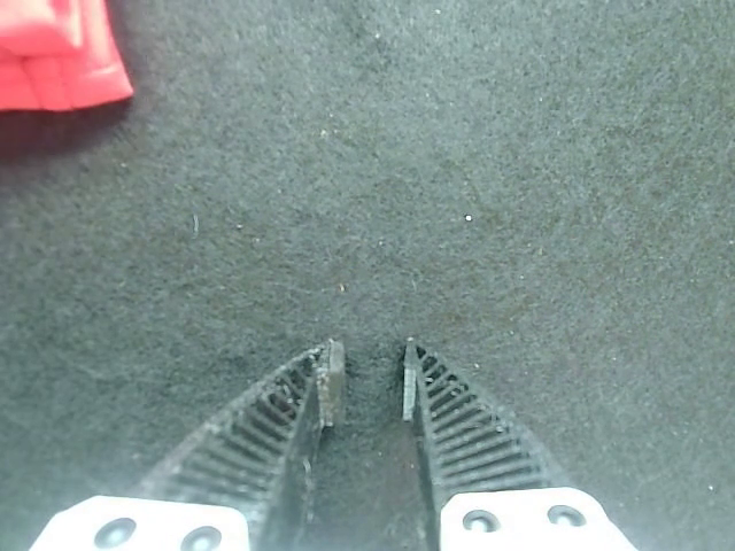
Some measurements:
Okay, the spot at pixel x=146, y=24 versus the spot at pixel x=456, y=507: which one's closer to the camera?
the spot at pixel x=456, y=507
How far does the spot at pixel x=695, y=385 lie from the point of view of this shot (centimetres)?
approx. 15.5cm
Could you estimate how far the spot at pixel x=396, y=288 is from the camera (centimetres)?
approx. 14.7cm
